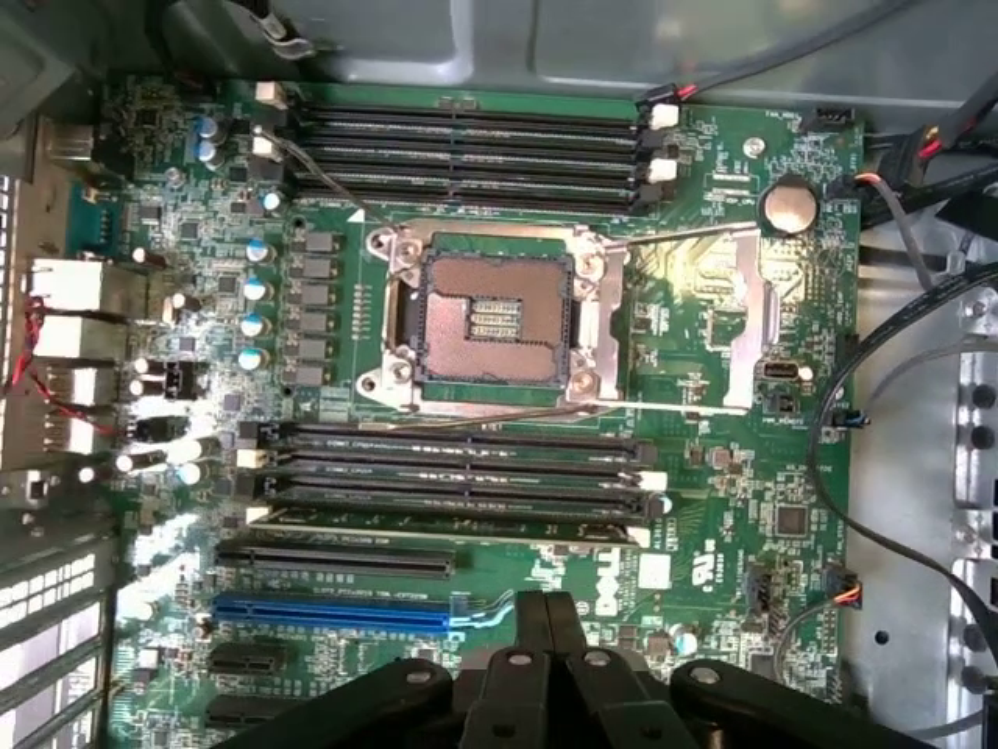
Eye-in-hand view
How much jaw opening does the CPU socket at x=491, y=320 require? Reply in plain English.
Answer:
I'd estimate 2.3 inches.
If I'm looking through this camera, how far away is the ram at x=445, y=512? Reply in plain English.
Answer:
Approximately 9.3 inches.
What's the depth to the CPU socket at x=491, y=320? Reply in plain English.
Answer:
It's 9.5 inches away.
